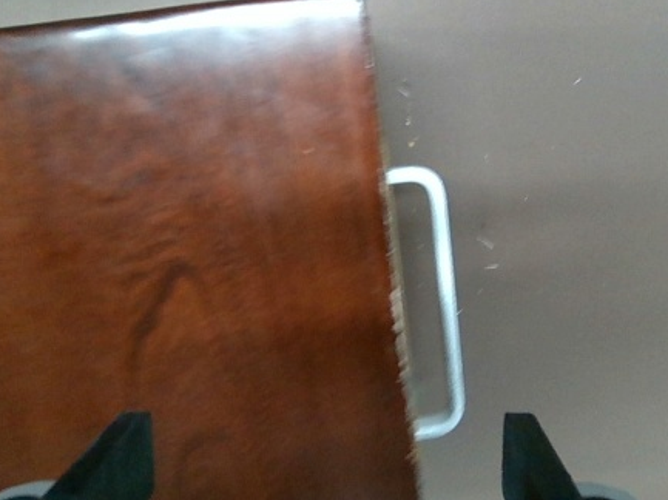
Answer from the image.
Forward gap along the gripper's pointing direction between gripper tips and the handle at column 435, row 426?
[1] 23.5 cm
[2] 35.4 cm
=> 2
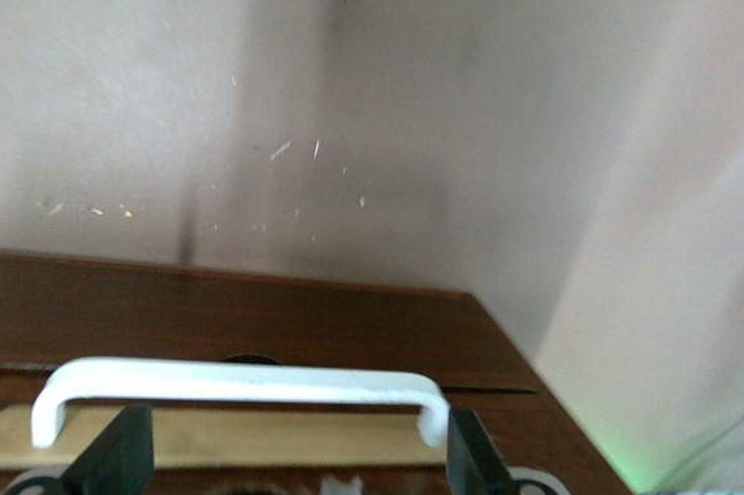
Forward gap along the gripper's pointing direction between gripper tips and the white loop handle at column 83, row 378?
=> 2.0 cm
